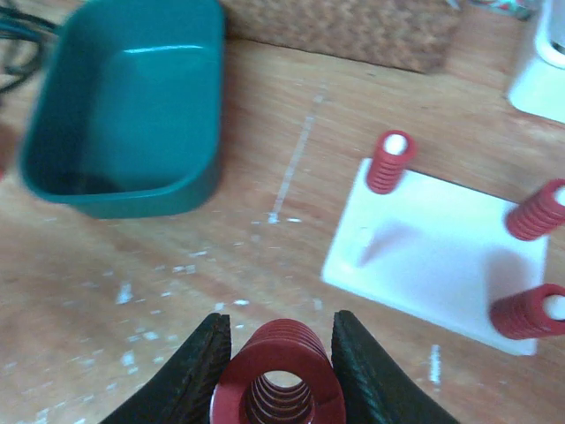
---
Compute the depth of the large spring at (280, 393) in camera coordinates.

Maybe 4.2 inches.

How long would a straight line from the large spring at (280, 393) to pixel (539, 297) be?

Roughly 7.4 inches.

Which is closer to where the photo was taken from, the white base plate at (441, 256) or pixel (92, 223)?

The white base plate at (441, 256) is closer.

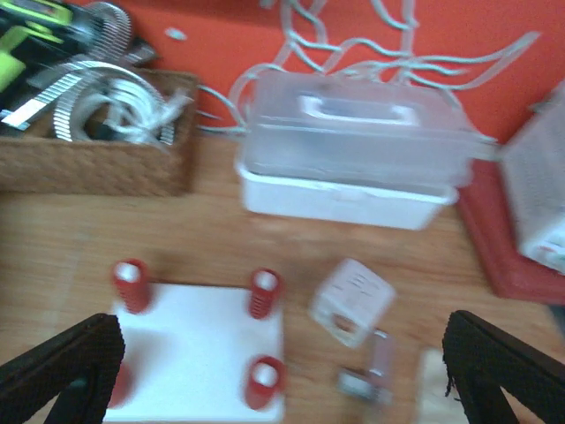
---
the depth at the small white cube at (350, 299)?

I'd estimate 12.6 inches.

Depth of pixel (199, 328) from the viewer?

It's about 12.9 inches away.

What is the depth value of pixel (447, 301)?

Pixel (447, 301) sits about 15.8 inches away.

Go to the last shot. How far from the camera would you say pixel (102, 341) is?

I'd say 3.4 inches.

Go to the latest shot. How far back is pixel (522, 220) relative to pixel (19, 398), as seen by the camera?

Estimated 14.0 inches.

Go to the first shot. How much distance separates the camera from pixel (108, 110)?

It's roughly 14.7 inches from the lens.

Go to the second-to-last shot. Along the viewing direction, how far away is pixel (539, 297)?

About 8.2 inches.

